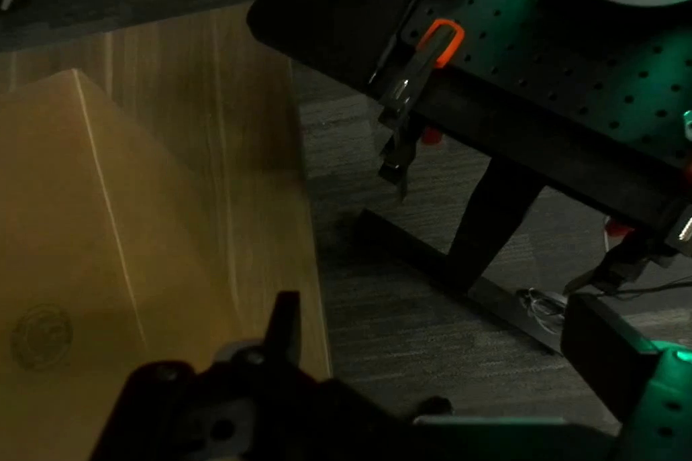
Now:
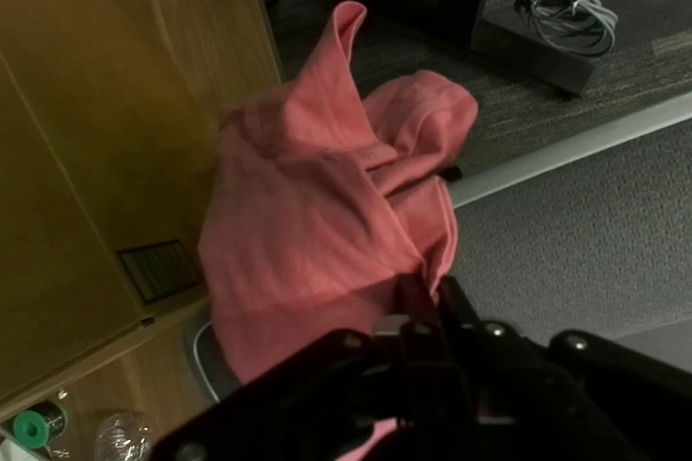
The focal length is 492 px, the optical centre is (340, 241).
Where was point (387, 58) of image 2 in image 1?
[392, 288]
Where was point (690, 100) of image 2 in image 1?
out of view
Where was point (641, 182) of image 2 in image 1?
out of view
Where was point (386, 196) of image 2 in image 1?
out of view
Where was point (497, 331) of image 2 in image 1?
on the gripper
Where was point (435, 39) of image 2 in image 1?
[435, 280]
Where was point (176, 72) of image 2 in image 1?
[238, 328]
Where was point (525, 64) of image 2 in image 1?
[514, 319]
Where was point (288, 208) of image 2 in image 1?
out of view
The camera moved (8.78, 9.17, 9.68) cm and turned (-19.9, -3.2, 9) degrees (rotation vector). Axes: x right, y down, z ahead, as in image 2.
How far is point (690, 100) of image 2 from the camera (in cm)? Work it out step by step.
Same point in image 1: out of view, so can't triangulate
Estimated depth ≈ 15.0 cm
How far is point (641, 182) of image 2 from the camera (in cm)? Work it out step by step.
Same point in image 1: out of view, so can't triangulate
Estimated depth ≈ 15.6 cm
